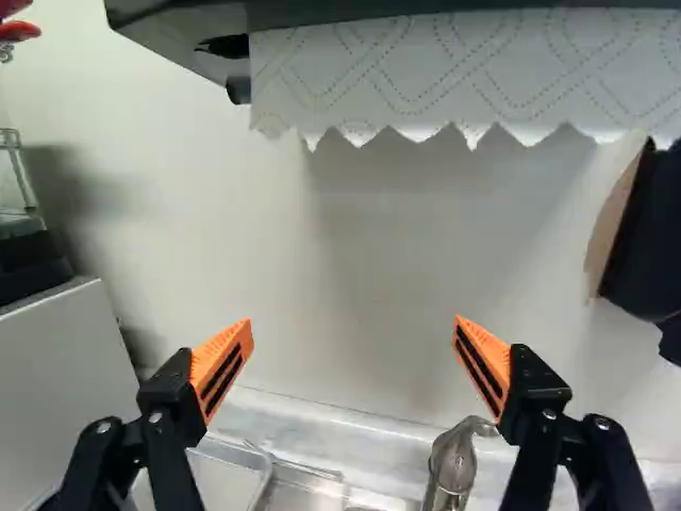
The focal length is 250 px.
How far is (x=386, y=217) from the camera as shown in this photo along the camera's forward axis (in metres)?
0.303

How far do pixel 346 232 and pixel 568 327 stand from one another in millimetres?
288

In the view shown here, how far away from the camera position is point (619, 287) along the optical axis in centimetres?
25.2

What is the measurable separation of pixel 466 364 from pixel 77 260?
63.8 cm

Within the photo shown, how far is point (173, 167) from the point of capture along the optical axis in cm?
34.5

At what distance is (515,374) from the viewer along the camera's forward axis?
0.114m

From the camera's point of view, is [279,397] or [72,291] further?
[279,397]

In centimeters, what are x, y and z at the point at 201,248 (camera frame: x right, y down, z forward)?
(-22.1, -2.4, 37.7)

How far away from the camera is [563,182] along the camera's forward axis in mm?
253

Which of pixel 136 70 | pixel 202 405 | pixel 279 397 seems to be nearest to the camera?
pixel 202 405

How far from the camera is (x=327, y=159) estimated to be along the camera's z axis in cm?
29.7

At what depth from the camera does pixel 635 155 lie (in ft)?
0.762

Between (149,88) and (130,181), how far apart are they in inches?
5.18

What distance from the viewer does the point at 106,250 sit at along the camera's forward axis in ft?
1.387

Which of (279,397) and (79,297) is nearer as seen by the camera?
(79,297)

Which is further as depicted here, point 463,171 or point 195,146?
point 195,146

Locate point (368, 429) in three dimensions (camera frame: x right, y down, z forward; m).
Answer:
(0.028, 0.255, 0.393)

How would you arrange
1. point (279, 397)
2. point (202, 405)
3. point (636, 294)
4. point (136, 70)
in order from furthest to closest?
point (279, 397), point (136, 70), point (636, 294), point (202, 405)

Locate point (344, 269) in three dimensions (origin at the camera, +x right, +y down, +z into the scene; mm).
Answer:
(-8, 6, 337)

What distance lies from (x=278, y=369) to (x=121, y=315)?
31.9cm

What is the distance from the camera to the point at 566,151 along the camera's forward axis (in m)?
0.244

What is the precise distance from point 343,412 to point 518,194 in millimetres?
394

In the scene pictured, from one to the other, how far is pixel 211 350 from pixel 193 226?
0.962 ft
